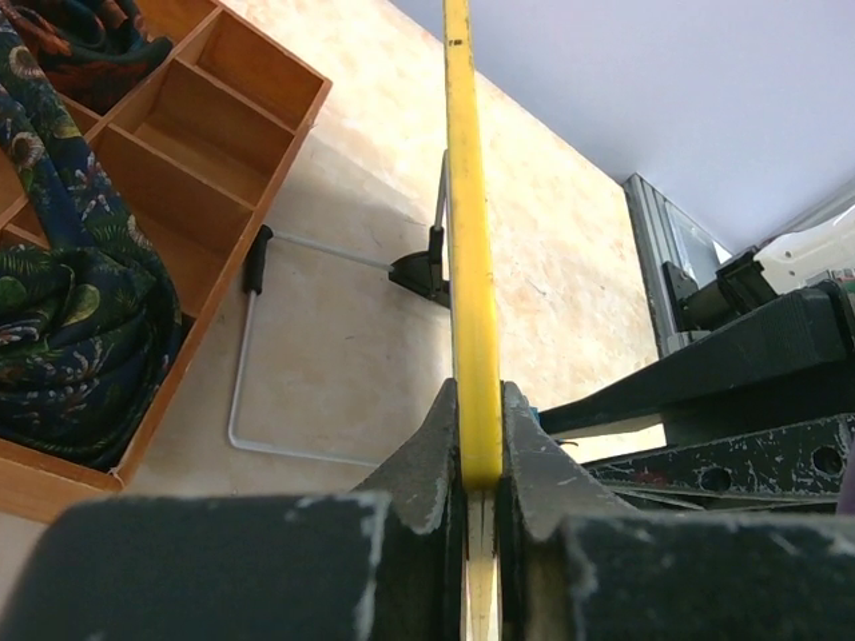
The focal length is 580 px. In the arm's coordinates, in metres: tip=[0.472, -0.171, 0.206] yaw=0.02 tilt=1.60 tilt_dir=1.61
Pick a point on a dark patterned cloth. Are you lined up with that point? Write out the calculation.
Dark patterned cloth: pixel (90, 46)
Going straight down, the gripper lands at: (259, 586)
Gap right in the picture ≈ -0.169 m
Gap up in the picture ≈ 0.211 m
Picture right, in the arm's axes = (cos(yaw), sin(yaw)) = (cos(0.02), sin(0.02)) = (1.000, 0.020)
Picture up, in the arm's axes = (-sin(yaw), cos(yaw)) = (-0.020, 1.000)
Move = gap right · picture right + gap up · picture up = -0.169 · (1.000, 0.020) + 0.211 · (-0.020, 1.000) = (-0.173, 0.208) m
Goal = tip + move = (0.472, -0.171) + (-0.173, 0.208) = (0.299, 0.037) m
Length of the move = √((-0.173)² + 0.208²) = 0.271 m
Lined up (within 0.02 m)? 0.271 ≥ 0.02, so no
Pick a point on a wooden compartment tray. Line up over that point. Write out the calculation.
Wooden compartment tray: pixel (197, 140)
Going straight down, the gripper lands at: (259, 586)
Gap right in the picture ≈ -0.114 m
Gap up in the picture ≈ 0.247 m
Picture right, in the arm's axes = (cos(yaw), sin(yaw)) = (cos(0.02), sin(0.02)) = (1.000, 0.020)
Picture up, in the arm's axes = (-sin(yaw), cos(yaw)) = (-0.020, 1.000)
Move = gap right · picture right + gap up · picture up = -0.114 · (1.000, 0.020) + 0.247 · (-0.020, 1.000) = (-0.119, 0.245) m
Goal = tip + move = (0.472, -0.171) + (-0.119, 0.245) = (0.353, 0.074) m
Length of the move = √((-0.119)² + 0.245²) = 0.272 m
Lined up to begin with (within 0.02 m)? 0.272 ≥ 0.02, so no
